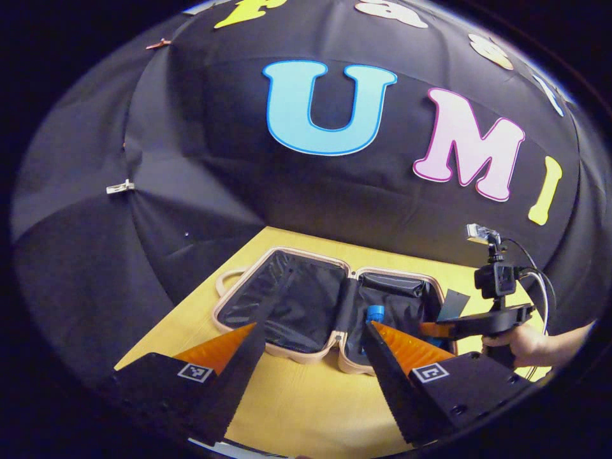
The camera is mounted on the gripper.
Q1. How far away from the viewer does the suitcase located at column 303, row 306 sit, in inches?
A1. I'd estimate 16.1 in.

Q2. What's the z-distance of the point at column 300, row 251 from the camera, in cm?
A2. Approximately 57.5 cm.

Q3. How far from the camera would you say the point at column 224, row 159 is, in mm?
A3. Roughly 598 mm from the viewpoint.

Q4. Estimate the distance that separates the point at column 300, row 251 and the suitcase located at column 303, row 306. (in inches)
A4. ~7.9 in

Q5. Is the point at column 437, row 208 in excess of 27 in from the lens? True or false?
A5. false

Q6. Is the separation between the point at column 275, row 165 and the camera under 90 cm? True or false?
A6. true

